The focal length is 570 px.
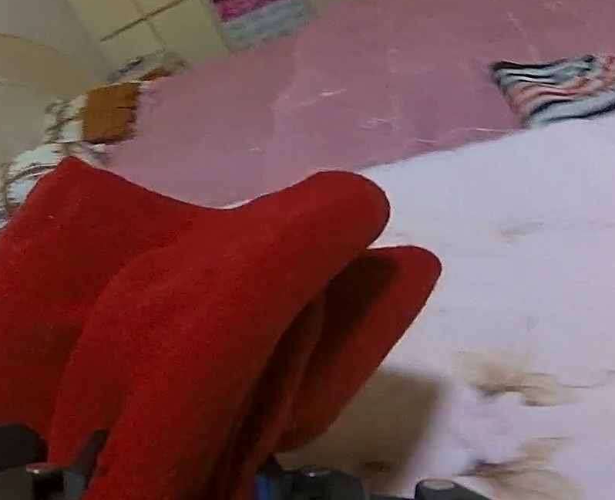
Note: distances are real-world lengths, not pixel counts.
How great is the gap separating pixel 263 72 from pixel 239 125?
0.360 metres

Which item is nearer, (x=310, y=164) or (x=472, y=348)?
(x=472, y=348)

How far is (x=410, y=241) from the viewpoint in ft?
1.206

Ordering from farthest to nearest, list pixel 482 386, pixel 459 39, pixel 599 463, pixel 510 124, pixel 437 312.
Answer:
pixel 459 39, pixel 510 124, pixel 437 312, pixel 482 386, pixel 599 463

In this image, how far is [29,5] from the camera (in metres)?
2.103

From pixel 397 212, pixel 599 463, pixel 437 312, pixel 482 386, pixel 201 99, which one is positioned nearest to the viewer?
pixel 599 463

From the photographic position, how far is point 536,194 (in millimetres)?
352

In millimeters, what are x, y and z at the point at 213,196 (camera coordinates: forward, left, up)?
(1163, 189, 111)

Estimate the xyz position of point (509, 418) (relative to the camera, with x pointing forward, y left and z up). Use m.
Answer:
(0.245, -0.096, -0.073)

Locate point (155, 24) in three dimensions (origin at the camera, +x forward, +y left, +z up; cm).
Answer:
(248.2, 66.3, 107.2)

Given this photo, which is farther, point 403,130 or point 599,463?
point 403,130

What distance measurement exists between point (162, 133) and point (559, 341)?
1.526 meters

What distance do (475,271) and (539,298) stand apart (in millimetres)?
47

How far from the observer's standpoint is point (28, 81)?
1940mm

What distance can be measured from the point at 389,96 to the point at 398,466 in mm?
929

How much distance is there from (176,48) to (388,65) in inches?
65.27

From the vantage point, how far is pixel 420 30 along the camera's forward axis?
1316 mm

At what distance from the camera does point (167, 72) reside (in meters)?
2.477

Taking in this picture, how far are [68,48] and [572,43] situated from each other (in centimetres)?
210.8

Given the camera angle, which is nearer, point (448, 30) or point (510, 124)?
point (510, 124)

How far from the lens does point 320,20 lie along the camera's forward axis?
1.820 meters

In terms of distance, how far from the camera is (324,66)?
4.501 feet

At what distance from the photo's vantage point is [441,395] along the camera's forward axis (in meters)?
0.270
